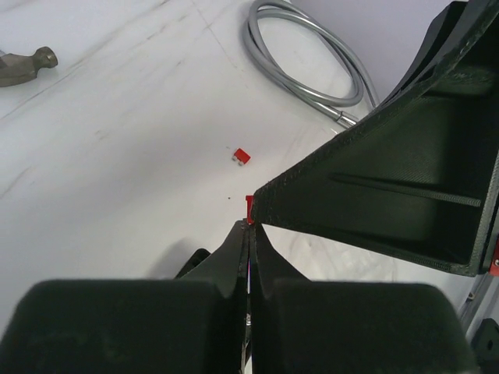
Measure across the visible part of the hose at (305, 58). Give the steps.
Physical span ~ 23.8 cm
Edge pixels: (249, 16), (360, 100)
Span in the image = sqrt((360 - 249)**2 + (100 - 16)**2) = 139 px
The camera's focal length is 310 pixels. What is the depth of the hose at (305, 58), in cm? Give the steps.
Depth = focal length * physical span / span in the image = 310 * 23.8 / 139 = 53.1 cm
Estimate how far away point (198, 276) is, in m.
0.081
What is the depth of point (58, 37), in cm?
34.2
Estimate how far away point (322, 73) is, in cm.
56.1
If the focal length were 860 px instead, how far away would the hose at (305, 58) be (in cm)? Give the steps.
Depth = focal length * physical span / span in the image = 860 * 23.8 / 139 = 147.3 cm
